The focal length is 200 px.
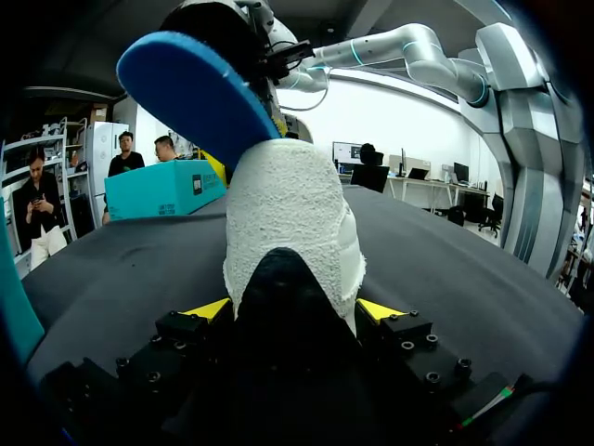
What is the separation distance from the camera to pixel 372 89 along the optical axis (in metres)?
2.685

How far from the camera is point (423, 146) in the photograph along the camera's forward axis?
9.816 ft

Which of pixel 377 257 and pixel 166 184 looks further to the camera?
pixel 166 184

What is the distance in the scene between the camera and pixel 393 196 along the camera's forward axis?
298.3 centimetres

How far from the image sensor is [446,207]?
3.391 metres

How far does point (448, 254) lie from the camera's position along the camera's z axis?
22.3cm

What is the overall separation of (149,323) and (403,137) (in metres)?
3.955

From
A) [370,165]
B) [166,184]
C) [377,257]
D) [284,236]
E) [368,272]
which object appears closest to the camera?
[284,236]

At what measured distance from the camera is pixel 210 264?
0.216 meters

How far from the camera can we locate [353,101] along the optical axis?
2771 mm

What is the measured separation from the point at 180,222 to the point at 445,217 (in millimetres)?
4242

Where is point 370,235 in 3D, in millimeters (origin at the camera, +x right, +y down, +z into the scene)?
(123, 13, 304)

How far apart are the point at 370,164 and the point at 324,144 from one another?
1.300 meters

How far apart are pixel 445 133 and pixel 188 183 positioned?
15.119 feet

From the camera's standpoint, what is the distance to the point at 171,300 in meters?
0.145

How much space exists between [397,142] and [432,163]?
0.953m

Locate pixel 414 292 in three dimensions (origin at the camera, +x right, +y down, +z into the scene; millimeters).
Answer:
(115, 62, 156)

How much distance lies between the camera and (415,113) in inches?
109.94

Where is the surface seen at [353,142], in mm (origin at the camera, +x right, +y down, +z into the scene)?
(977, -1440, 2996)

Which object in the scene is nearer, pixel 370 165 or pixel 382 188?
pixel 370 165

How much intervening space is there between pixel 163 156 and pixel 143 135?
1.976 m

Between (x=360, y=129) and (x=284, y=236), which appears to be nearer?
(x=284, y=236)

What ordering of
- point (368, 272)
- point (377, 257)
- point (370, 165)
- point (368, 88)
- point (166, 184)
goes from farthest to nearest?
point (368, 88) → point (370, 165) → point (166, 184) → point (377, 257) → point (368, 272)
